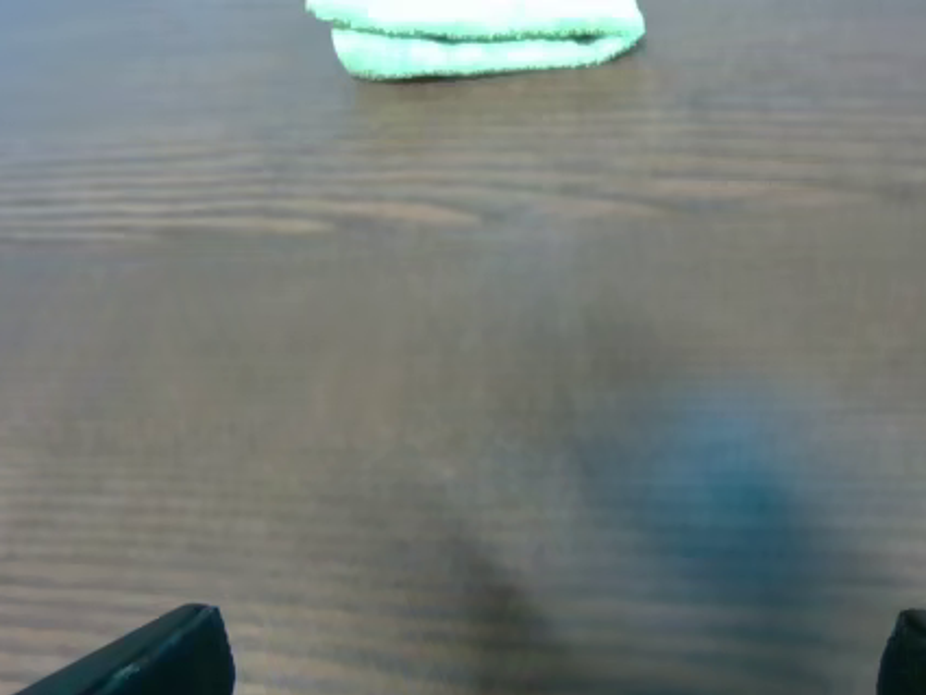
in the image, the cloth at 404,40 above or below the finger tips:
Above.
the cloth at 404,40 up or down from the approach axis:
Up.
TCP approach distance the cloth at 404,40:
29.7 centimeters.
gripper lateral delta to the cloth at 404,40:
Left by 6.7 centimeters.
